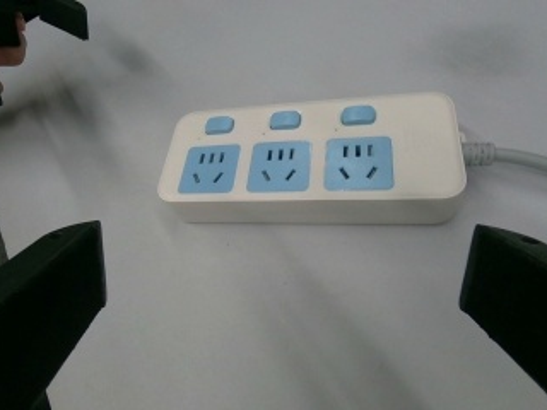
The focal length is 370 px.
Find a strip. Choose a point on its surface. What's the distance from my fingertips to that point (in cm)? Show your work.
Where the fingertips would meet: at (273, 226), depth ≈ 11.2 cm
Strip: at (318, 158), depth ≈ 20.4 cm
Forward = object depth - fingertip depth = 20.4 - 11.2 = 9.2 cm
Right of the fingertips ≈ 3.2 cm
Down from the fingertips ≈ -3.2 cm
Total distance = sqrt(forward^2 + right^2 + down^2) = sqrt(9.2^2 + 3.2^2 + (-3.2)^2) = 10.3 cm
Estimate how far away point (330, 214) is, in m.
0.203
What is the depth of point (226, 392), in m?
0.185
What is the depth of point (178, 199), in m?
0.216
